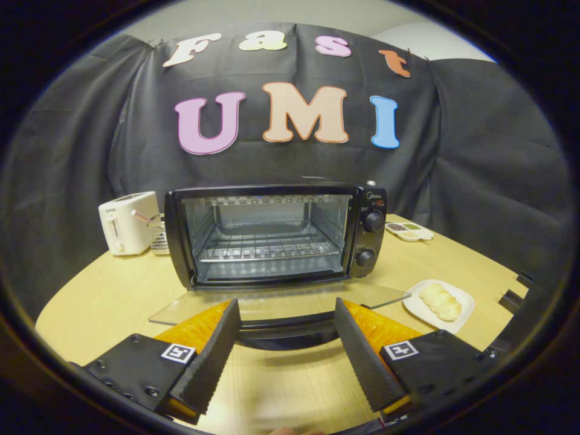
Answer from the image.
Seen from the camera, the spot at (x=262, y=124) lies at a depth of 67 cm.
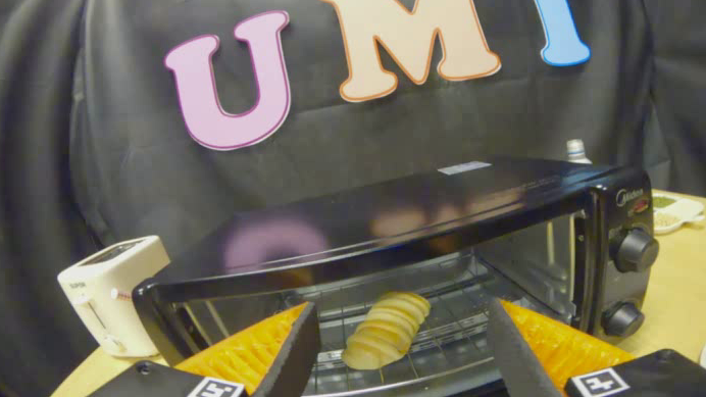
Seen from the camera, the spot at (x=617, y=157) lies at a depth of 67 cm.
